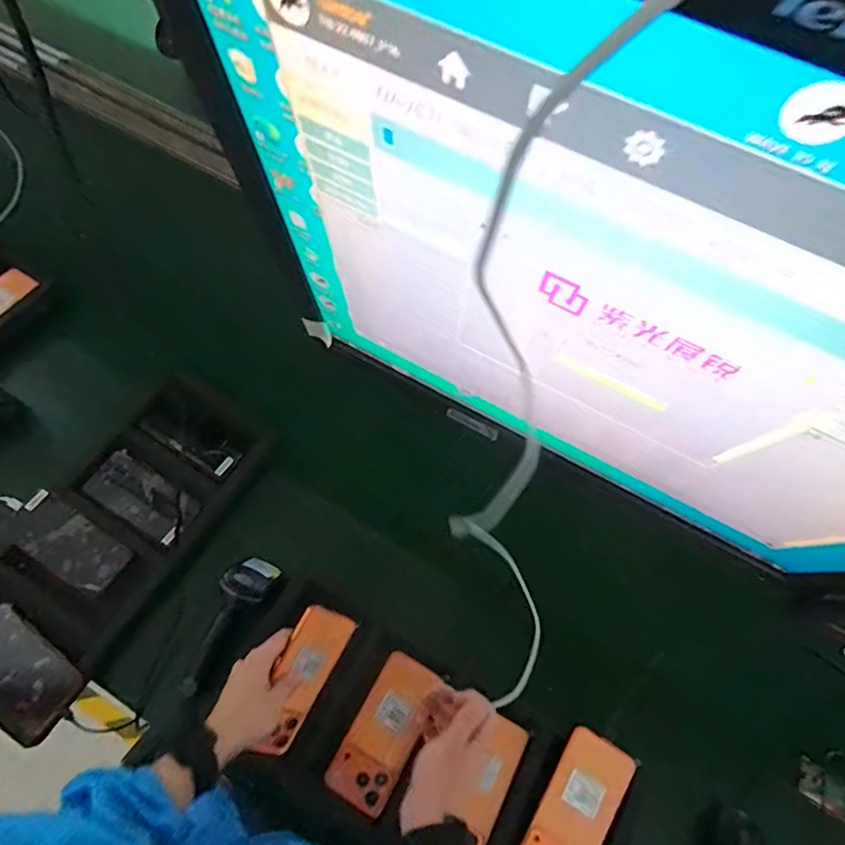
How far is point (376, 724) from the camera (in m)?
0.618
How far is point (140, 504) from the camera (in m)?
0.762
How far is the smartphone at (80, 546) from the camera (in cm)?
72.4
